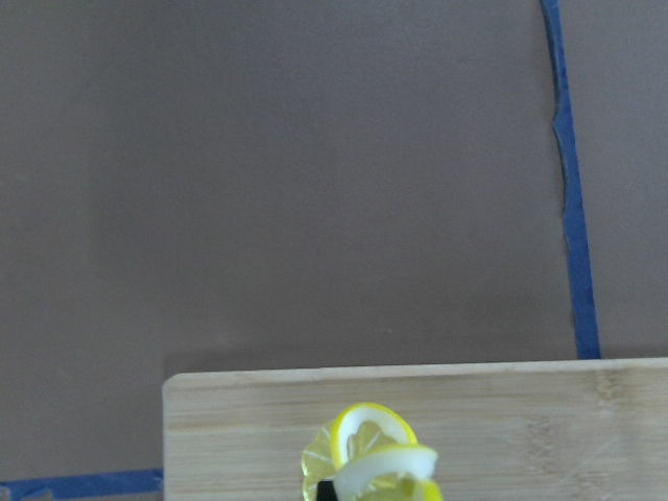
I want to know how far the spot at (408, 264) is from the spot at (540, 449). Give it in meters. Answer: About 0.093 meters.
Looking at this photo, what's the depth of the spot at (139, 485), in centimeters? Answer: About 21.6 centimeters.
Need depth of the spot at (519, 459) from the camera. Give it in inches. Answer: About 7.7 inches.
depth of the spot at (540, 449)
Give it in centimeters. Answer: About 19.6 centimeters.
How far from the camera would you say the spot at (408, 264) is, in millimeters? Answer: About 219 millimeters.
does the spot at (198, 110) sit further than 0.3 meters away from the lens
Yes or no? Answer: No.
